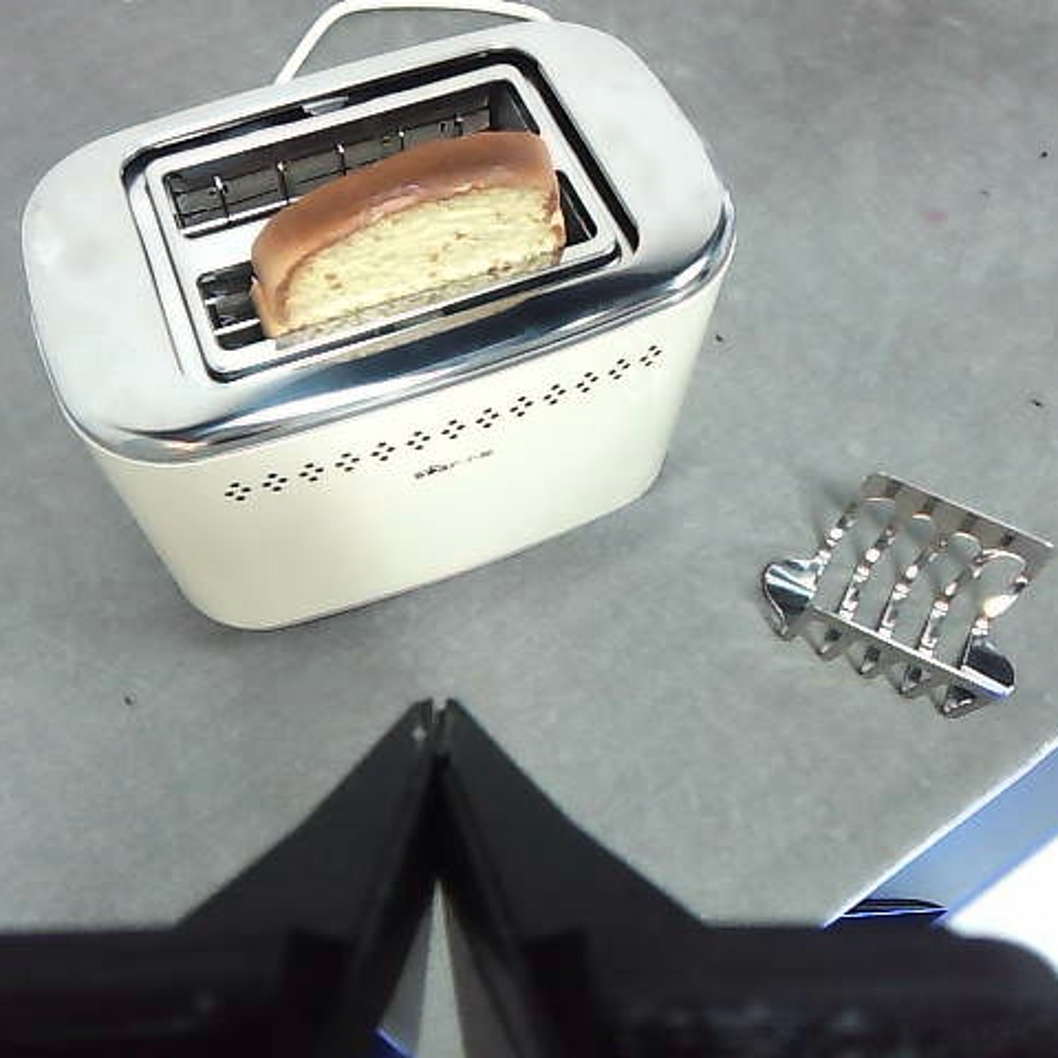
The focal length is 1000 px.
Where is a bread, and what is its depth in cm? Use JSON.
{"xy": [446, 219], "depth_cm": 31.2}
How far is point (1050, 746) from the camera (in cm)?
44.7
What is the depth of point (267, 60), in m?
0.661
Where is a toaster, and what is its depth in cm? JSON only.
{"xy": [314, 474], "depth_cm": 35.0}
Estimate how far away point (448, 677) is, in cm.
46.8
